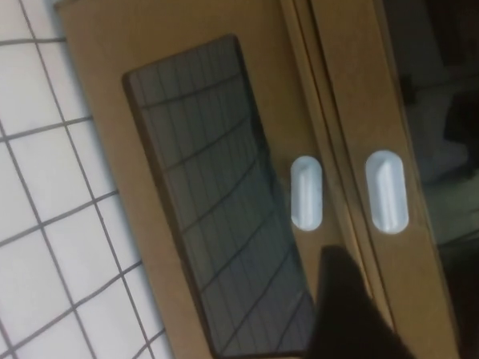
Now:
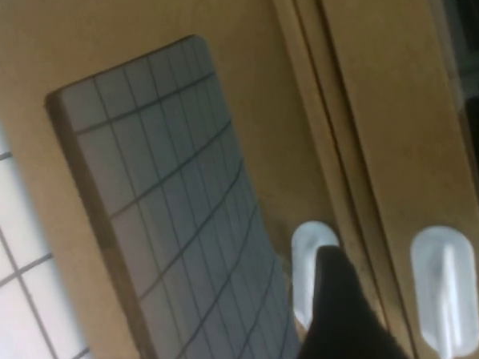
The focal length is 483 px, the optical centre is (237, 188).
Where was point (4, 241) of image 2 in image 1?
[81, 176]
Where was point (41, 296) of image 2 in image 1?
[105, 219]
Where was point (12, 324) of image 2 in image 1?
[87, 235]
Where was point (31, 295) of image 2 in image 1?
[99, 217]
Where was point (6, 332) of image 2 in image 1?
[83, 240]
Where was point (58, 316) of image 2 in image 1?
[116, 236]
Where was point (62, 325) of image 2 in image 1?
[119, 243]
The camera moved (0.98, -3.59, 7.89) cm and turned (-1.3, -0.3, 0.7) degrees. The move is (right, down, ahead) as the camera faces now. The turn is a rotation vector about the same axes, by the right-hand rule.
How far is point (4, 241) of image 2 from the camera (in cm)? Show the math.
Match in image 1: (81, 176)
Lens distortion: small
Without the rotation = (81, 176) rotated by (1.3, 0.3, -0.7) degrees = (83, 167)
Shift in x = 83 - 4 = 79 px
Pixels from centre = 83 - 237 = -154 px
Depth = (focal length * move right - pixels from centre * move ahead) / shift = (483 * 0.98 - (-154) * 7.89) / 79 = (473.34 - (-1215.06)) / 79 = 1688.4 / 79 = 21.4 cm
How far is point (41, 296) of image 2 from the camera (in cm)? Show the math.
Match in image 1: (105, 219)
Lens distortion: small
Without the rotation = (105, 219) rotated by (1.3, 0.3, -0.7) degrees = (108, 210)
Shift in y = 210 - 296 = -86 px
Pixels from centre = 210 - 188 = 22 px
Depth = (focal length * move down - pixels from centre * move ahead) / shift = (483 * (-3.59) - 22 * 7.89) / (-86) = (-1733.97 - 173.58) / (-86) = -1907.55 / (-86) = 22.2 cm
